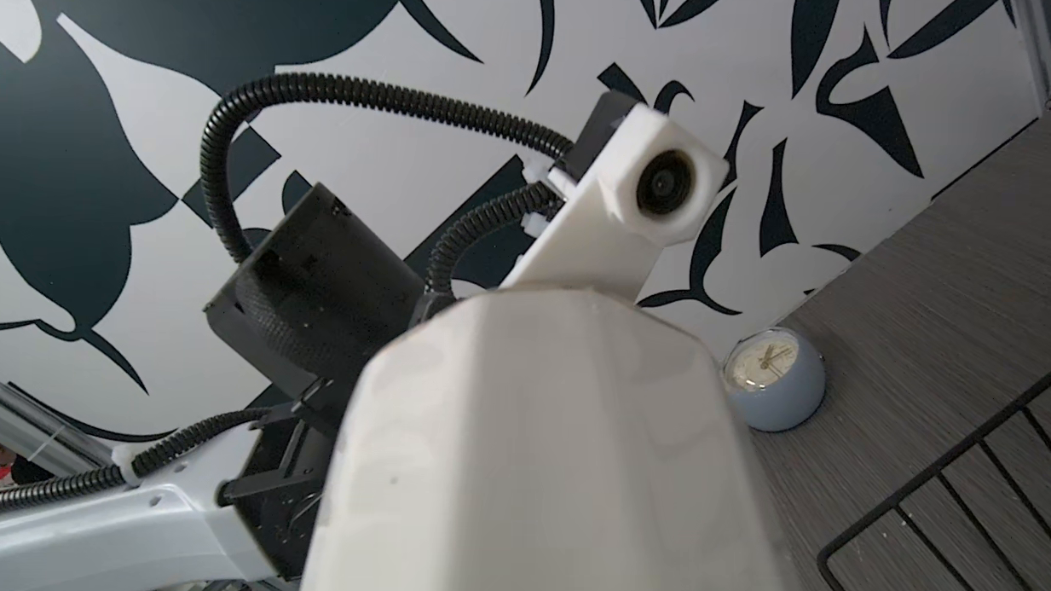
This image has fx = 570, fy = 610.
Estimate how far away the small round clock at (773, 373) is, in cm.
49.3
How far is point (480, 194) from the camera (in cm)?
56.7
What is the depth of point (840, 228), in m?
0.645
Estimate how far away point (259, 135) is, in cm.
51.2
